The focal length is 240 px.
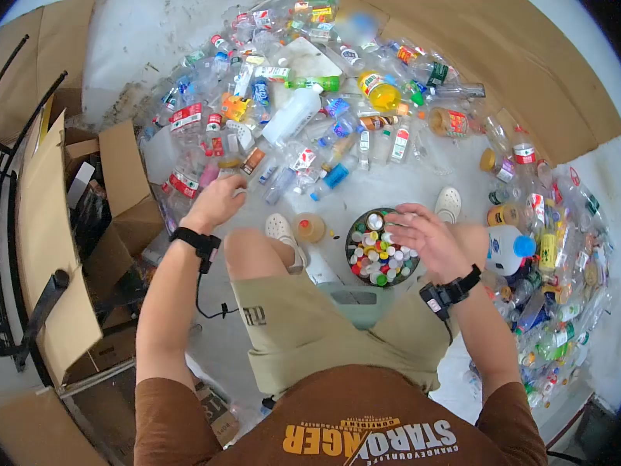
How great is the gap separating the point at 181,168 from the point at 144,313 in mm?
853

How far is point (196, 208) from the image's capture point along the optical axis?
1.159 ft

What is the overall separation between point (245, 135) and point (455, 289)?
86.9cm

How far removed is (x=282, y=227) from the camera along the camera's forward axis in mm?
876

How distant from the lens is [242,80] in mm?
822

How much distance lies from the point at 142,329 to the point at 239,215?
71.8 centimetres

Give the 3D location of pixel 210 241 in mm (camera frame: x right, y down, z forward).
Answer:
(-165, 13, 371)

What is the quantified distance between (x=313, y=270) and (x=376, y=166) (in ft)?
1.513

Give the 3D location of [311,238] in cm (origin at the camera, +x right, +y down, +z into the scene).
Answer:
(0.3, 1.8, 80.0)

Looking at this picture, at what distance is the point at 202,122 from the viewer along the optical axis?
2.901 ft

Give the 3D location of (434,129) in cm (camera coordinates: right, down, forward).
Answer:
(49.2, -40.4, 78.2)

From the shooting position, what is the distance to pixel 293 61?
0.838 metres

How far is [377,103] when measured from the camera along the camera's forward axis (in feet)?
2.598

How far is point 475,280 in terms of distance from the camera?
306 millimetres

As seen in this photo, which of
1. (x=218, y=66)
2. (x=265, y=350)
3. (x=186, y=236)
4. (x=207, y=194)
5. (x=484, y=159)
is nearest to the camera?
(x=186, y=236)

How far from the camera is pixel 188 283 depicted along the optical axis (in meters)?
0.301

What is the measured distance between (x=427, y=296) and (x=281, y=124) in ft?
2.474

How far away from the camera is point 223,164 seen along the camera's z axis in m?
0.912

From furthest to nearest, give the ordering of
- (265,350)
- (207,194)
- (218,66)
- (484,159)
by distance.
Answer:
1. (218,66)
2. (484,159)
3. (265,350)
4. (207,194)

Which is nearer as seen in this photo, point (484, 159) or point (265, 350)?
point (265, 350)

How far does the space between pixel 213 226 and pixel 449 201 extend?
787mm

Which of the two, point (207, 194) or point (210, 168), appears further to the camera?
point (210, 168)
